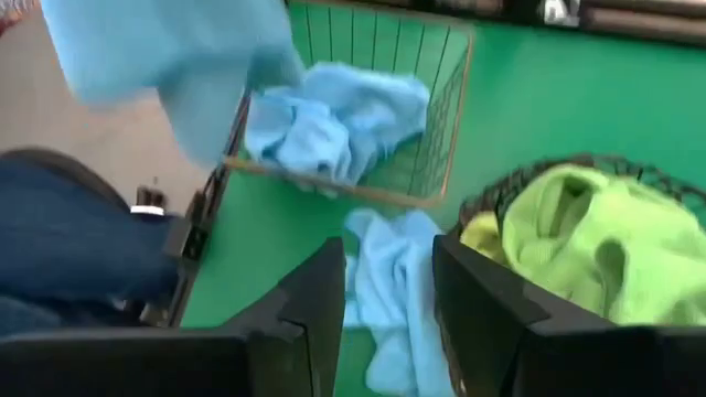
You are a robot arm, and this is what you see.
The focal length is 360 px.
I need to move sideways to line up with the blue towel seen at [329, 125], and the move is 3.6 centimeters to the left.
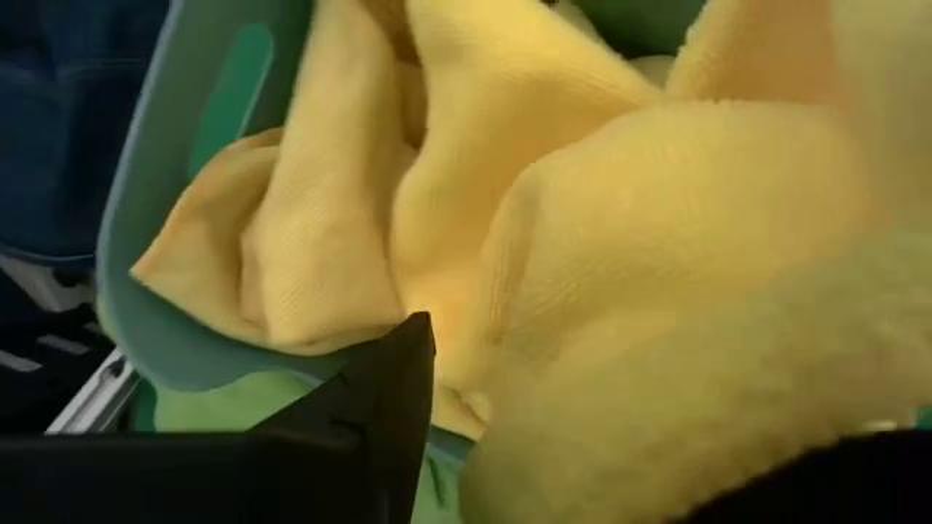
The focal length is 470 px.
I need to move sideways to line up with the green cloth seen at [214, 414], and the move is 14.5 centimeters to the left.
